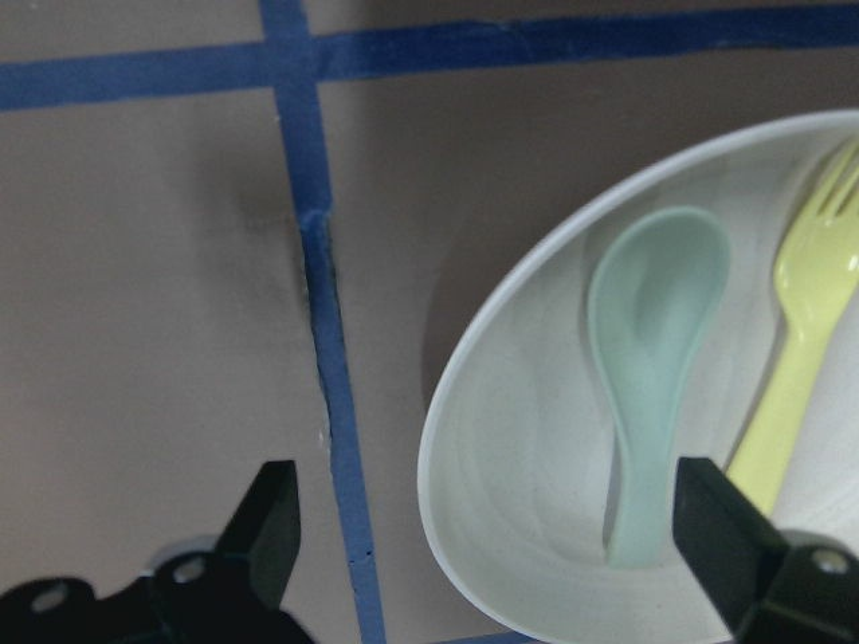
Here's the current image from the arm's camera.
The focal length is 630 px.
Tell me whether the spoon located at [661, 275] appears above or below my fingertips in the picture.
In the picture, the spoon located at [661, 275] is above the fingertips.
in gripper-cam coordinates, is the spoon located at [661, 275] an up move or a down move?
Up.
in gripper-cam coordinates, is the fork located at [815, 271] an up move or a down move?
Up.
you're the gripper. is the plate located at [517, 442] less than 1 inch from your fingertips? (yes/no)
No.
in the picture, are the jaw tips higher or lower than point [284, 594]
In the picture, the jaw tips appear higher than point [284, 594].
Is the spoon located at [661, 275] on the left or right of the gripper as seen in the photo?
Right.
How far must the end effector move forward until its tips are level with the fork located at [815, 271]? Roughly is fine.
Approximately 1 inch.
